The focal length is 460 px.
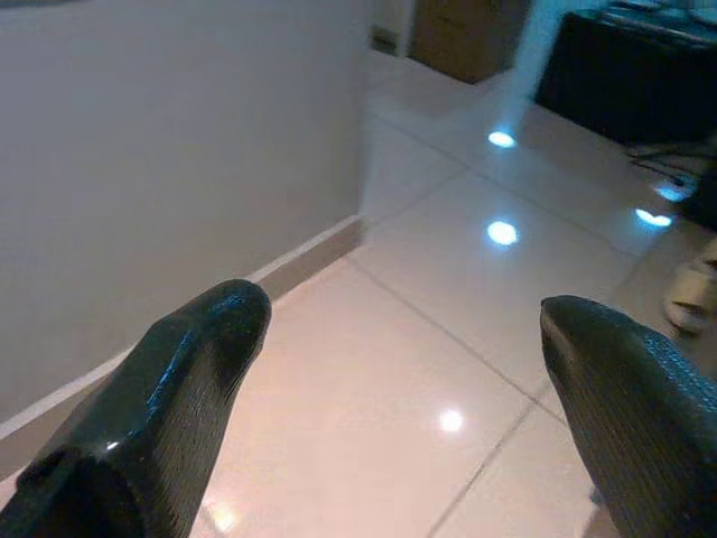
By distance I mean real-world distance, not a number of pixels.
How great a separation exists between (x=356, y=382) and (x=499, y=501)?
1.025 feet

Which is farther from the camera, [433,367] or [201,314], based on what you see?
[433,367]

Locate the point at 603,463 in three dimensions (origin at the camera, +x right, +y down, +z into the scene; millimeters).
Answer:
(40, 32, 75)

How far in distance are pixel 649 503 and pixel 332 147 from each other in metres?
0.843

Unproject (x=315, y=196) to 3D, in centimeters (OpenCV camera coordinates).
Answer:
(-9.4, -14.7, 90.1)

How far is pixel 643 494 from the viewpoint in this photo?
66 mm

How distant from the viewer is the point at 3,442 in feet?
2.230

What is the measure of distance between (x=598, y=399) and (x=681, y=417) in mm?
16

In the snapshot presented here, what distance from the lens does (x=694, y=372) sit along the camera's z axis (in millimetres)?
65

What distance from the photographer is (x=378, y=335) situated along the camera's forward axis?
928mm

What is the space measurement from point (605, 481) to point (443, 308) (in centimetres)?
91.7

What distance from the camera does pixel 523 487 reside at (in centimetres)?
75.9

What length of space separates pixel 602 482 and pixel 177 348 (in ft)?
0.239

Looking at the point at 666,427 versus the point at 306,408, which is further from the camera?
the point at 306,408

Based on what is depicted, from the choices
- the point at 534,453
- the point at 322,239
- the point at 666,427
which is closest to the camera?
the point at 666,427

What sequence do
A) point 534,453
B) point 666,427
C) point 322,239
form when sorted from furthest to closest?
1. point 322,239
2. point 534,453
3. point 666,427

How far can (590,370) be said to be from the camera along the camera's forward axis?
81mm

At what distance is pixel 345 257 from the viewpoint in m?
1.068

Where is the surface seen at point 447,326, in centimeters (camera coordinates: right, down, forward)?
(17.9, 11.8, 95.0)

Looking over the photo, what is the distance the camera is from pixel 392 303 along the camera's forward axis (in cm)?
98.3

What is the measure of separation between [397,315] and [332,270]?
0.187 meters

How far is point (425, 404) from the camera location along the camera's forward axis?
33.11 inches

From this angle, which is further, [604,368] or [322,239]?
[322,239]
